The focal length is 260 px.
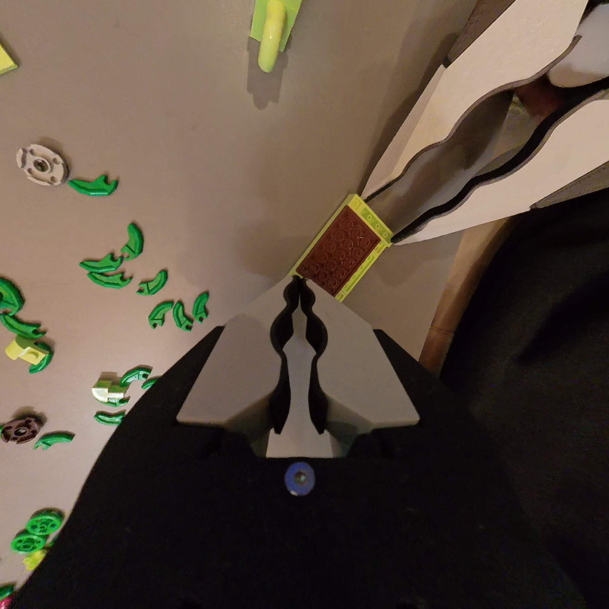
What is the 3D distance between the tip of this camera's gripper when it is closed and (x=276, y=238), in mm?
31

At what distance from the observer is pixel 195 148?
12.9 cm

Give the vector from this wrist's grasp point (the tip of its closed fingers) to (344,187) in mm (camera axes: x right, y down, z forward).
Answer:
(24, -57, 2)

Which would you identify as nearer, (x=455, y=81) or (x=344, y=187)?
(x=455, y=81)

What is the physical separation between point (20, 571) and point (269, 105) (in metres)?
0.36

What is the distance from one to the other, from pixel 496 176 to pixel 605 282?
13.9cm

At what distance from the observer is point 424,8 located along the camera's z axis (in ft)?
0.44

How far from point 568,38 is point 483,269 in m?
0.19

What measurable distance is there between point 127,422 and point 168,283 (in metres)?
0.10

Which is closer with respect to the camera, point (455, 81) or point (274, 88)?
point (455, 81)

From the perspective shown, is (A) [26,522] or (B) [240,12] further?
(A) [26,522]

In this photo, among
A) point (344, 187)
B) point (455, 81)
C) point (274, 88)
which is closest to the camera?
point (455, 81)

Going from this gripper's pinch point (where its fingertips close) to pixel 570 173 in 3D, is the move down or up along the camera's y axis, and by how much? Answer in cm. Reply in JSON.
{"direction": "up", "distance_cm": 4.1}

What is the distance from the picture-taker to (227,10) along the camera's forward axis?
11.5 centimetres

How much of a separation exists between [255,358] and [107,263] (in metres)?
0.11

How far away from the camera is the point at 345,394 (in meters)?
0.07

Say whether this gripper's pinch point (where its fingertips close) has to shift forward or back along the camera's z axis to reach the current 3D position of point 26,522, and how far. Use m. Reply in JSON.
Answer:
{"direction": "forward", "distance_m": 0.022}

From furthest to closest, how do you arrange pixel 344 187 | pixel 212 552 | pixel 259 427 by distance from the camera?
pixel 344 187, pixel 259 427, pixel 212 552

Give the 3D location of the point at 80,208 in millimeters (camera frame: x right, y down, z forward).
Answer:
(-109, -47, 125)

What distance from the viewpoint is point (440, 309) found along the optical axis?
0.834 ft

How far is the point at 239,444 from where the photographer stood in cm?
5.9

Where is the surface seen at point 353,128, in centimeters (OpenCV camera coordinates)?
(2.8, -10.0, 14.5)

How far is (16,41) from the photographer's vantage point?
10.1 centimetres

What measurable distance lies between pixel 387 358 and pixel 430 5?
18.7 cm

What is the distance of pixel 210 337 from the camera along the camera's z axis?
9.1cm

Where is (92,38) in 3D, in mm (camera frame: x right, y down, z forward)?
(-89, -111, 107)

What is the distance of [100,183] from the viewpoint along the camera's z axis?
4.78 inches
